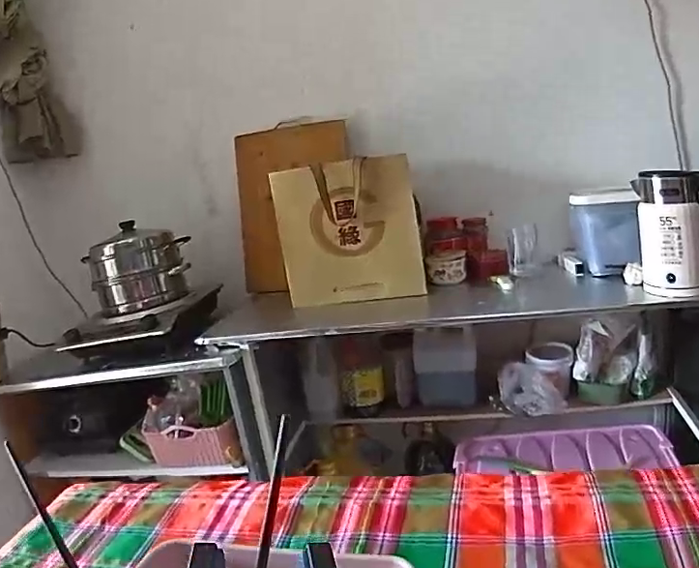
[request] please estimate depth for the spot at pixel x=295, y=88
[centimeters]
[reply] 156.1
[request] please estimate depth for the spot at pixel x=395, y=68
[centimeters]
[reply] 150.6
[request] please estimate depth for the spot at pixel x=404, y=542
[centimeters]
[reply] 48.2
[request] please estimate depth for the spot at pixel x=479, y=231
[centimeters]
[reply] 151.1
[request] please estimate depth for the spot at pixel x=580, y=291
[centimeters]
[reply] 120.0
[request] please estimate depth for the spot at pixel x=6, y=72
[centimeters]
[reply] 147.2
